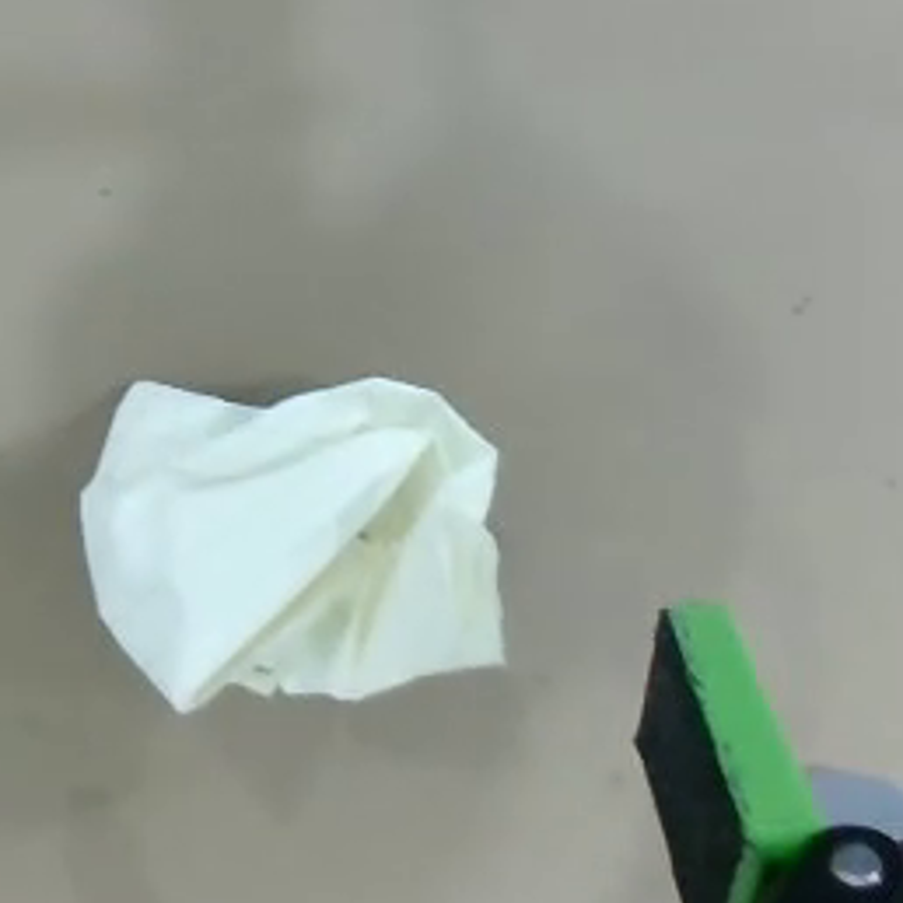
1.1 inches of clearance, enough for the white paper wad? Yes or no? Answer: No.
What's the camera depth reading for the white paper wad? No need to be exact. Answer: Close to 6 inches.
